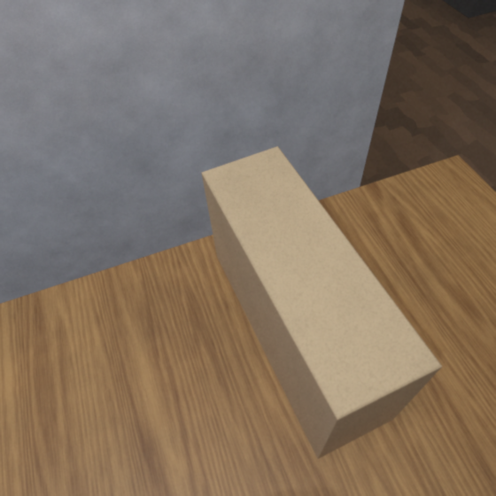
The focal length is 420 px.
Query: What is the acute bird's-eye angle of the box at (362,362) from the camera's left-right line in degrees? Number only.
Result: 66
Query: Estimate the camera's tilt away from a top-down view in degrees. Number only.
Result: 36
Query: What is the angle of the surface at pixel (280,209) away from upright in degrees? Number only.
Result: 90
